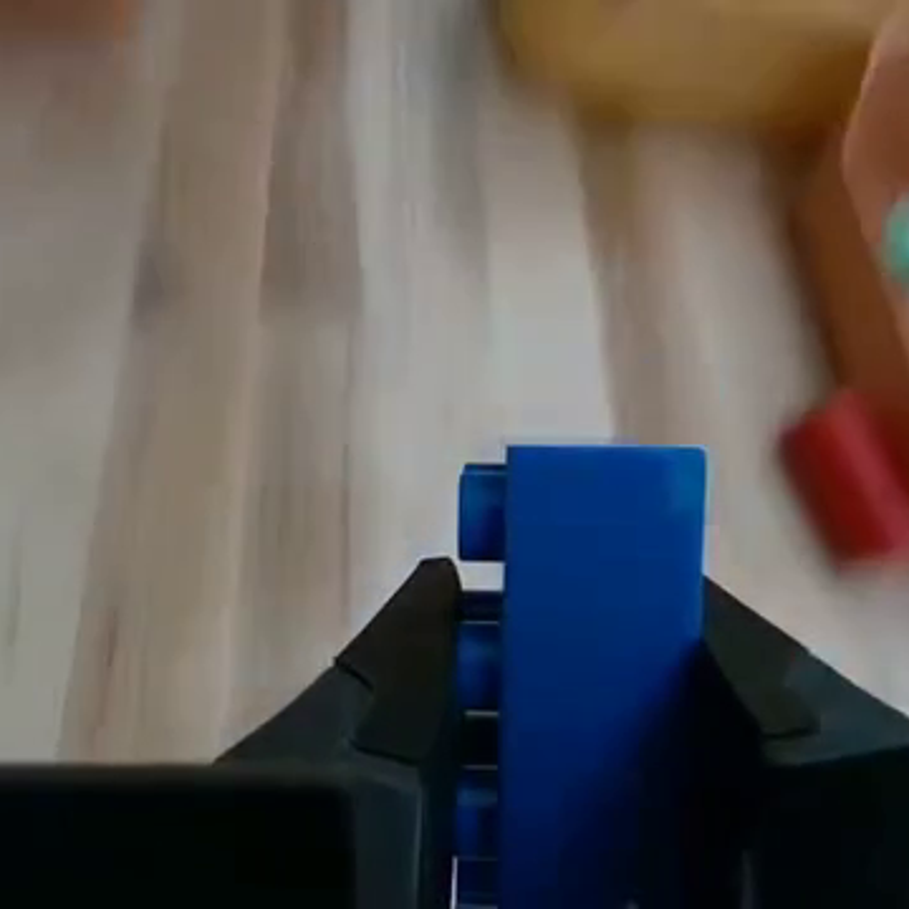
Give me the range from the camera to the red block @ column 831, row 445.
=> 29.4cm
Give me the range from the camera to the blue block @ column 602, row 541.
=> 7.7cm
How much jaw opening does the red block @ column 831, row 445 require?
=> 3.2cm
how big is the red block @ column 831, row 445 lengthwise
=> 5.7cm
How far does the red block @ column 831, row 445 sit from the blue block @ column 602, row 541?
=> 25.0cm
